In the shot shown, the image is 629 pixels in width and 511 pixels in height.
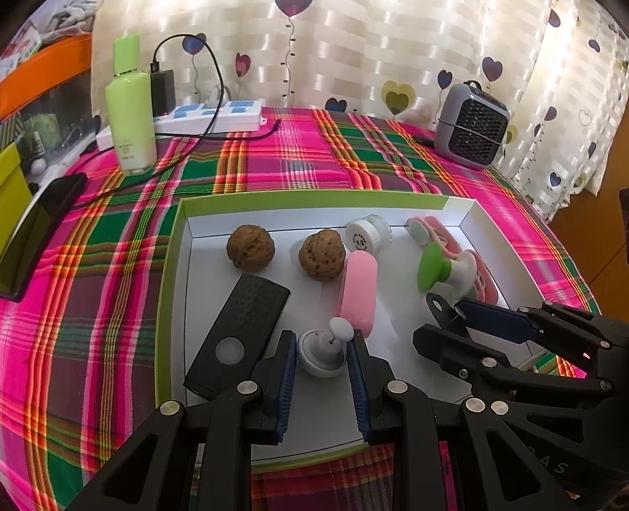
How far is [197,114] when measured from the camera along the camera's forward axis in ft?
0.91

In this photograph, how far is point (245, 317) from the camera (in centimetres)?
11.1

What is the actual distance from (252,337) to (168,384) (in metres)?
0.04

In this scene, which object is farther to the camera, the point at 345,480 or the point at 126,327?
the point at 126,327

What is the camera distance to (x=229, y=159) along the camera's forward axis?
0.24 meters

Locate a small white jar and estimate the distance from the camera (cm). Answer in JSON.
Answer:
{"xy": [369, 234], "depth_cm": 15.5}

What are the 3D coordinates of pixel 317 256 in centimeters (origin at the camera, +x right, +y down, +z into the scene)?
(0.1, 0.1, 14.1)

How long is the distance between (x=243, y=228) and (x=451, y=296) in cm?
13.7

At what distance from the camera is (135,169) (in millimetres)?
211

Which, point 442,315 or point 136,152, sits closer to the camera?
point 442,315

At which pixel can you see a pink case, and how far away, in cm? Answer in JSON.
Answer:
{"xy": [359, 295], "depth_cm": 12.8}

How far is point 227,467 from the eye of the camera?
1.68 inches

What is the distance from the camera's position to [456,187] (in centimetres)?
28.7

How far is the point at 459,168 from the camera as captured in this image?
0.34 meters

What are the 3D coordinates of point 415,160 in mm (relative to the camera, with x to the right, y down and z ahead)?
(136, -131, 317)

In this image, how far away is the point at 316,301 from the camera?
14.8 cm

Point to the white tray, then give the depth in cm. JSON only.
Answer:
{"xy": [177, 255], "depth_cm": 12.8}

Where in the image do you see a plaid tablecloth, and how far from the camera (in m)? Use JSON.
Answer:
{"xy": [279, 163], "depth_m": 0.245}

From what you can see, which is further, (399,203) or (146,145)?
(146,145)

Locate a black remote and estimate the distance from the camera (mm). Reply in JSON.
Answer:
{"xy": [242, 331], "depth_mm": 106}

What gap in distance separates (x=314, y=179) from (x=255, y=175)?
0.06 m

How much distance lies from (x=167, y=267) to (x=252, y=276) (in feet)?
0.14
